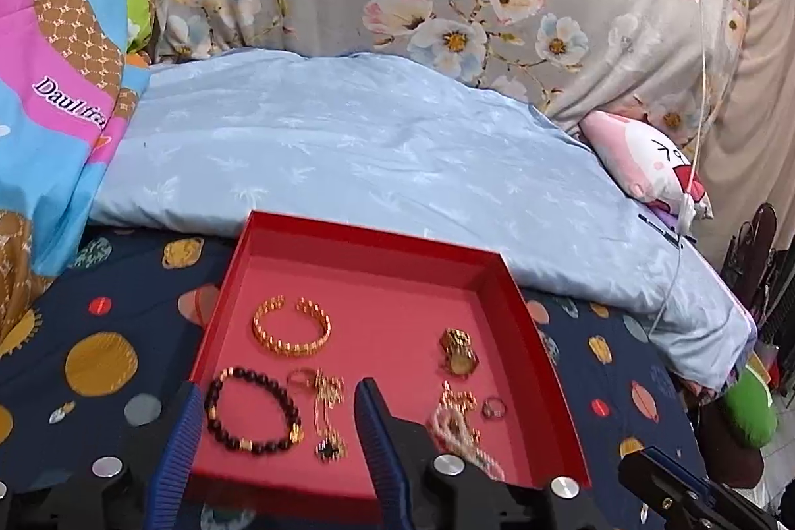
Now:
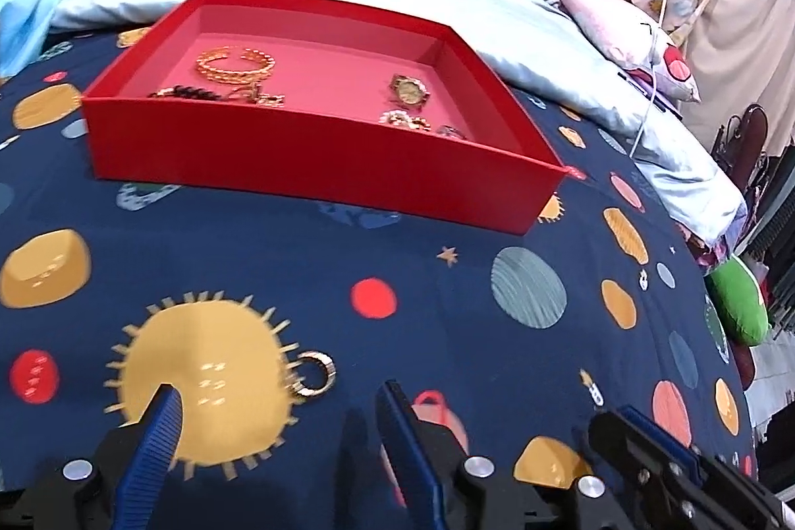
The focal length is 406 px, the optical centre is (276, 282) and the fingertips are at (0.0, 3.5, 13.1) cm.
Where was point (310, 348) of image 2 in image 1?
out of view
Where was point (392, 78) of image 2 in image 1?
[442, 334]
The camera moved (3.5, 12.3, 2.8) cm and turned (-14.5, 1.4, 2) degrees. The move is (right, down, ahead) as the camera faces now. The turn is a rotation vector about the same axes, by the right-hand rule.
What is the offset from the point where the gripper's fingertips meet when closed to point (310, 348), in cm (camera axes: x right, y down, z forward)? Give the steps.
Match in image 1: out of view, so can't triangulate
Depth ≈ 15.2 cm
Right of the camera = (x - centre x) · depth / focal length = (310 - 276) · 15.2 / 406 = 1.3 cm
Down from the camera = (y - centre y) · depth / focal length = (348 - 282) · 15.2 / 406 = 2.5 cm
From the fingertips = (right, down, depth) - fingertips = (1.3, 2.5, 15.2) - (0.0, 3.5, 13.1) = (1.3, -1.0, 2.1) cm
Would the fingertips close on that exact spot? no
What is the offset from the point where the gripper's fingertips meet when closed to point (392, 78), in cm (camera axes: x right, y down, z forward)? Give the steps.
Match in image 1: (442, 334)
Lens distortion: too large to triangulate
Depth ≈ 27.7 cm
Right of the camera ≈ 9.0 cm
Down from the camera ≈ -15.8 cm
From the fingertips = (right, down, depth) - fingertips = (9.0, -15.8, 27.7) - (0.0, 3.5, 13.1) = (9.0, -19.3, 14.6) cm
Would the fingertips close on that exact spot? no
